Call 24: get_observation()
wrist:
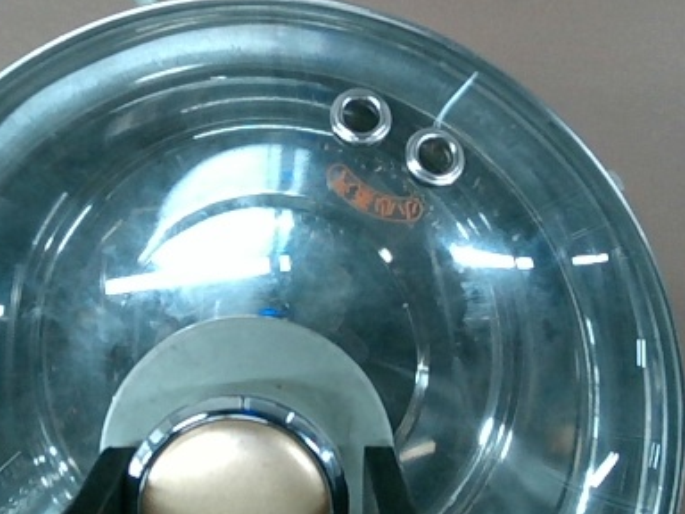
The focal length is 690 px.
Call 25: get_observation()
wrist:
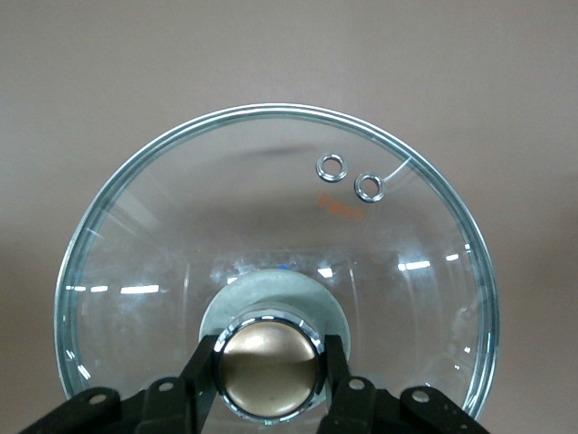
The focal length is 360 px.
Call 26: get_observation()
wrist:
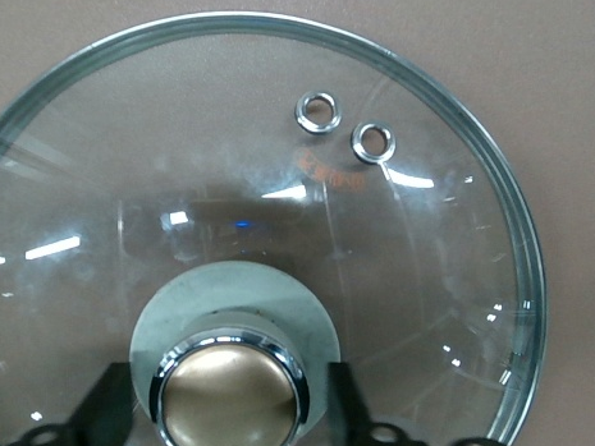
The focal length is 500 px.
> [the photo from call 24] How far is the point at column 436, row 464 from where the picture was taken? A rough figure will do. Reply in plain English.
The point at column 436, row 464 is at a depth of 21 cm.
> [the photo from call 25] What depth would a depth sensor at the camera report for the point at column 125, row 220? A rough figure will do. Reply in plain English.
From the lens, the point at column 125, row 220 is about 20 cm away.
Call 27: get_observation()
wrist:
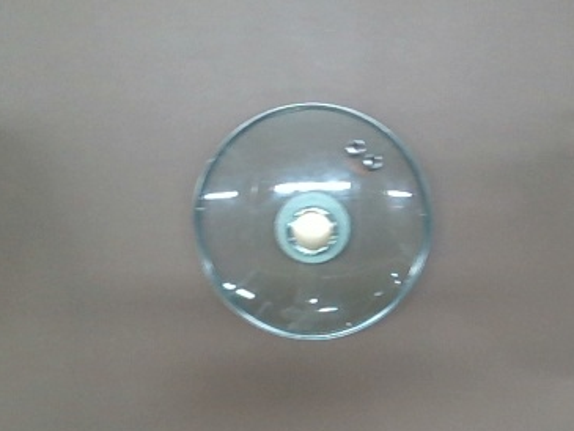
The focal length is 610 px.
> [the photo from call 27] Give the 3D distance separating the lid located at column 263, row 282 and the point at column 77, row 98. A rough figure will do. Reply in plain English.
A string stretched from the lid located at column 263, row 282 to the point at column 77, row 98 would measure 26 cm.
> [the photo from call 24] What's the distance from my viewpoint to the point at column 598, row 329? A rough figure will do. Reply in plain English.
From the lens, the point at column 598, row 329 is about 20 cm away.
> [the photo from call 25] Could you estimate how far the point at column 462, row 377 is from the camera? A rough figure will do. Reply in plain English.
The z-distance from the camera to the point at column 462, row 377 is 20 cm.
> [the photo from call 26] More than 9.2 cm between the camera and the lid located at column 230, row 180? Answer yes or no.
Yes
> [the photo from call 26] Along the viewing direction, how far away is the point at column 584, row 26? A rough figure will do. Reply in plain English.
The distance between the lens and the point at column 584, row 26 is 19 cm.
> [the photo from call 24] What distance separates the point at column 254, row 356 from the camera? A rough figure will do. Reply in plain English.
In camera coordinates, the point at column 254, row 356 has a depth of 17 cm.
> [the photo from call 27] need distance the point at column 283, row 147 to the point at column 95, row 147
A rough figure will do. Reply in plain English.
Straight-line distance, the point at column 283, row 147 to the point at column 95, row 147: 19 cm.
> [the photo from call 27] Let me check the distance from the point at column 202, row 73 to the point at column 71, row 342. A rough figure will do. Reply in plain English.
The real-world distance between the point at column 202, row 73 and the point at column 71, row 342 is approximately 31 cm.
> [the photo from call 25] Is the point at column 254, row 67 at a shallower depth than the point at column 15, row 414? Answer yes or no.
Yes
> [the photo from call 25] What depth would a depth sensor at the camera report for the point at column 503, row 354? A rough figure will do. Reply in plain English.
The distance from the camera to the point at column 503, row 354 comes out to 35 cm.
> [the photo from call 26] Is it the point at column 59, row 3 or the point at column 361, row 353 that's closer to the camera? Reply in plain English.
Of the point at column 59, row 3 and the point at column 361, row 353, the camera is closer to the point at column 59, row 3.
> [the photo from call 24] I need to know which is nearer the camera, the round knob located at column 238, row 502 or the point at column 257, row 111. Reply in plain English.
Between the round knob located at column 238, row 502 and the point at column 257, row 111, the one more in the foreground is the round knob located at column 238, row 502.
